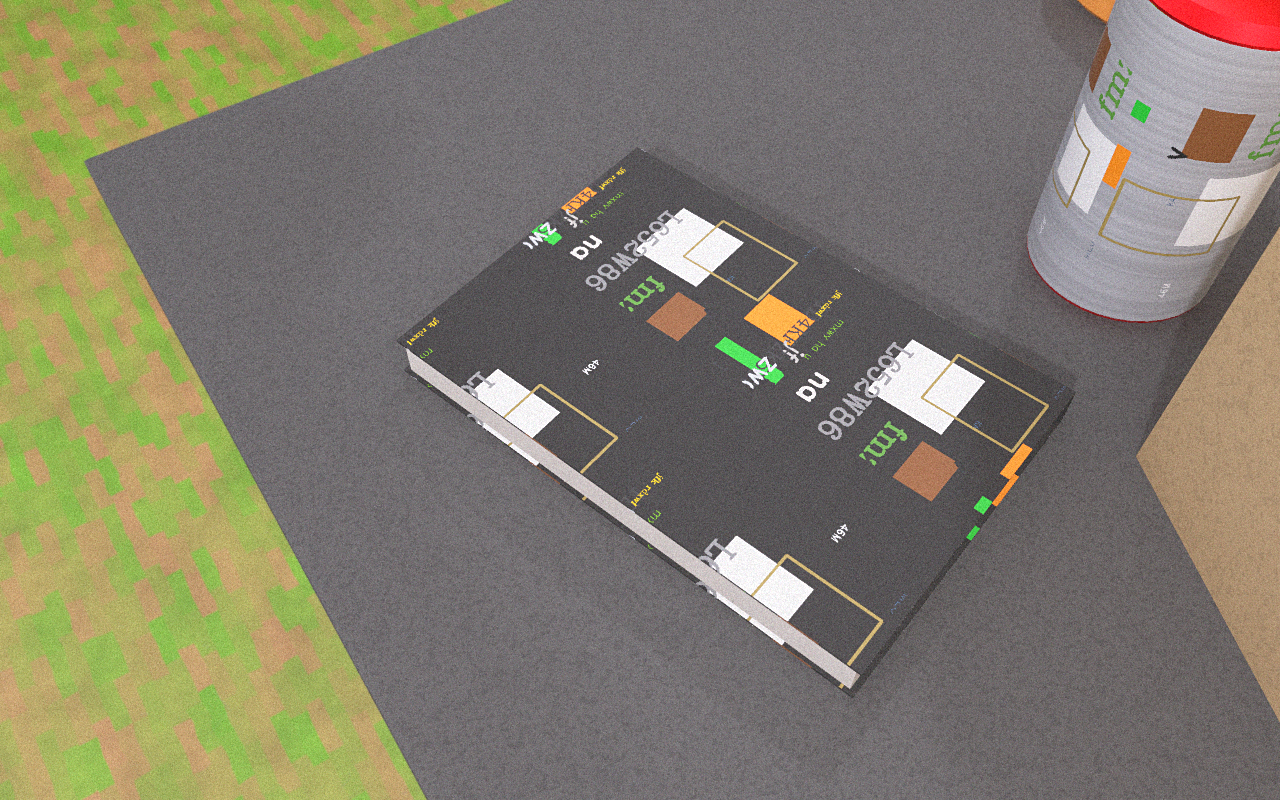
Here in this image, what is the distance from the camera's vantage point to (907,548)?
0.331m

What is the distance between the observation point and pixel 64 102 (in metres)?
1.871

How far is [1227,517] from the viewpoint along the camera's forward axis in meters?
0.327

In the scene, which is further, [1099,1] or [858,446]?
[1099,1]

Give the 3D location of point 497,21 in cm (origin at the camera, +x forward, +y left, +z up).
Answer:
(51.1, 6.4, 17.0)

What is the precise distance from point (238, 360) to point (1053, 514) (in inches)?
10.89

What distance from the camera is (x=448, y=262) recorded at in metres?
0.423

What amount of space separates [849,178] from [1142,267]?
0.119 m

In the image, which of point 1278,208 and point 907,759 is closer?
point 907,759

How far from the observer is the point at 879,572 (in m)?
0.327

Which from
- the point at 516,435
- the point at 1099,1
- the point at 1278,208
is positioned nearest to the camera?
the point at 516,435

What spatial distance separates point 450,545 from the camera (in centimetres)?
35.1

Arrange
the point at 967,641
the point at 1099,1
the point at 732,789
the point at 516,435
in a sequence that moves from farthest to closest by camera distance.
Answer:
the point at 1099,1
the point at 516,435
the point at 967,641
the point at 732,789

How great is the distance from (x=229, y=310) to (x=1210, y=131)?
327 mm

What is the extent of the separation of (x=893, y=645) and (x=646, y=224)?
172mm

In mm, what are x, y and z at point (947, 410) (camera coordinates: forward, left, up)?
(361, -98, -3)

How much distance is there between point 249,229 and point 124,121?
5.300ft

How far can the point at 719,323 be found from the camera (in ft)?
1.256

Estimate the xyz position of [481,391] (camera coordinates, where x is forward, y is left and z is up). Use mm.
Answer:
(366, 51, 3)

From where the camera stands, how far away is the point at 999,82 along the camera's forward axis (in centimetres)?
48.6

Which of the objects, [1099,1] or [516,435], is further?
[1099,1]

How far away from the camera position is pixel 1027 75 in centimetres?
48.8

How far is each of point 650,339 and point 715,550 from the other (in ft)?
0.269
